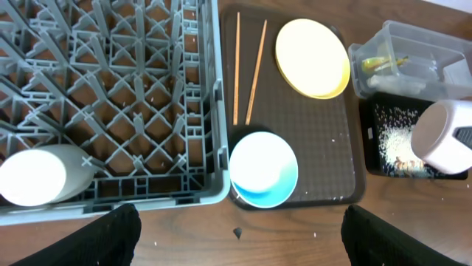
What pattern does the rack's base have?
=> A crisscross lattice
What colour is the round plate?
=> The round plate is pale yellow.
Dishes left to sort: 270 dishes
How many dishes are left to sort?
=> There are 270 dishes left to sort.
How far off is the white cup located at 40,176 from the hand's fingertips? Roughly is fine. Answer in a sentence.
=> That's about 25 centimetres.
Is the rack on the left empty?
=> No, it holds a white item.
